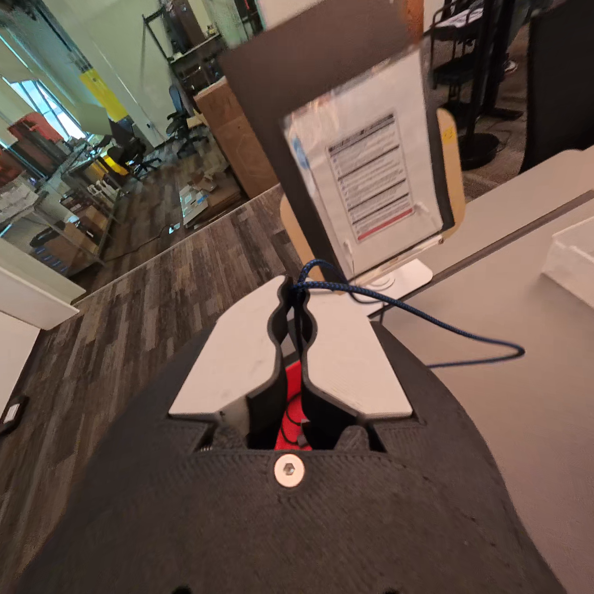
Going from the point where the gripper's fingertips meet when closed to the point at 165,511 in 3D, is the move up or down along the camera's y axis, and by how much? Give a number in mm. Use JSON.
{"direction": "down", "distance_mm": 47}

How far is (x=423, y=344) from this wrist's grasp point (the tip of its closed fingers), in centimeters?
48.5

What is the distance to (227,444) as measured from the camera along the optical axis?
0.187 ft

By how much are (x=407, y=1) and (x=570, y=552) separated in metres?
3.299

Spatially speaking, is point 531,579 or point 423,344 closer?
point 531,579

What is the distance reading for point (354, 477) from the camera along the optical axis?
0.160 feet

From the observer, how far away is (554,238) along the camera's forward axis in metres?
0.468

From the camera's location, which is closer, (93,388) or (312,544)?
(312,544)

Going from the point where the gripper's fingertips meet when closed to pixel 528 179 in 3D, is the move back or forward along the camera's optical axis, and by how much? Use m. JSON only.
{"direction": "forward", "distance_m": 0.548}

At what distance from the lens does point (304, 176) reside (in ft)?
1.348

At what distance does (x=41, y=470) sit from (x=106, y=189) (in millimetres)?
4350

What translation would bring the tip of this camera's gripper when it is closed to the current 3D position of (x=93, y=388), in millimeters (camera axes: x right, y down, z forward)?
(-1532, 701, 1736)

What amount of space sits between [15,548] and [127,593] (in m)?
2.392

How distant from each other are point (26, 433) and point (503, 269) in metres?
2.977

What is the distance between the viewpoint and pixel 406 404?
66 millimetres

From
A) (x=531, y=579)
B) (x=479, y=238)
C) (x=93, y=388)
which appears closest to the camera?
(x=531, y=579)

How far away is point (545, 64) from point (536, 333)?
2.645 ft

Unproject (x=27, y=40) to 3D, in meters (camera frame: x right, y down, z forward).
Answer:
(-4.828, -4.601, 4.468)

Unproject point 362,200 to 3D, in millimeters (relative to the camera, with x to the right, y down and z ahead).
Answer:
(118, -174, 451)

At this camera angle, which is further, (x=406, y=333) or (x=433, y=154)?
(x=406, y=333)

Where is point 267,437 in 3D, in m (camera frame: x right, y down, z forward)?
(-0.060, 0.282, 0.499)

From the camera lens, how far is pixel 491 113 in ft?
6.859

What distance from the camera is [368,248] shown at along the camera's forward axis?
492mm

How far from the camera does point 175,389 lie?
0.230ft

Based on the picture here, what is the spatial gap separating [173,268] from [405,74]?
256.3cm

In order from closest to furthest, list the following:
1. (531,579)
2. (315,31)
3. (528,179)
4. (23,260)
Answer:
(531,579) → (315,31) → (528,179) → (23,260)

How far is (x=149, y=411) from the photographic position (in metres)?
0.065
